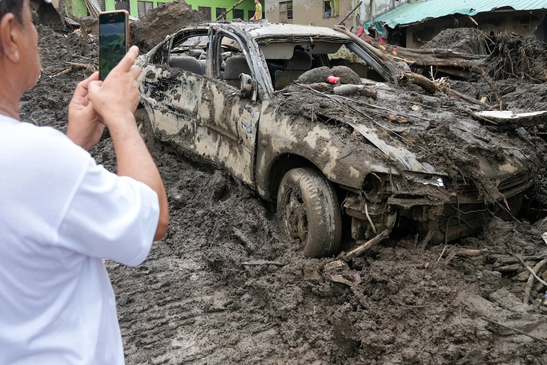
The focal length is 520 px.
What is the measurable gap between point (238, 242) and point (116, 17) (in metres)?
2.86

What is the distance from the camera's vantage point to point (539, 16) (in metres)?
15.5

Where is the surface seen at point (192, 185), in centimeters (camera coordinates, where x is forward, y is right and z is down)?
(530, -83, 3)

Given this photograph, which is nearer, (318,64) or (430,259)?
(430,259)

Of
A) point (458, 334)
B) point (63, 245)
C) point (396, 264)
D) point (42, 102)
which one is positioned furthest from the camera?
point (42, 102)

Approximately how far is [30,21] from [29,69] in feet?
0.31

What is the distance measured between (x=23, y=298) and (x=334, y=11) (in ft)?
75.4

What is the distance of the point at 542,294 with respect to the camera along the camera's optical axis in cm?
329

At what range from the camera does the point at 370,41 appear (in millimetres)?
11135

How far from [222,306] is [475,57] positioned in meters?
8.13

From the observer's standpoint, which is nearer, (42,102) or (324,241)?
(324,241)

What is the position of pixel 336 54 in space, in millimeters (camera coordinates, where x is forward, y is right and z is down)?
(5632, 666, -1378)

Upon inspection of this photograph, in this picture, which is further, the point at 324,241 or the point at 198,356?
the point at 324,241

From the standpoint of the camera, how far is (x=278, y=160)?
4.28 meters

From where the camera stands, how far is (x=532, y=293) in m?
3.30

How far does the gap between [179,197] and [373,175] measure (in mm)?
2313

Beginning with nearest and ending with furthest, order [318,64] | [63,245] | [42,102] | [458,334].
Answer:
[63,245] < [458,334] < [318,64] < [42,102]

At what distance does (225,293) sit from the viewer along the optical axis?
378 cm

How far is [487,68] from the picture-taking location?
1025 centimetres

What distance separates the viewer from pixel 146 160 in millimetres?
1082

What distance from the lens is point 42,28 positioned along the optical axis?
1299cm

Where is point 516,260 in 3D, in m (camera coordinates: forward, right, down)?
(3.60, 1.59, 0.51)

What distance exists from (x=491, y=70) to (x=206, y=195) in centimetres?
746
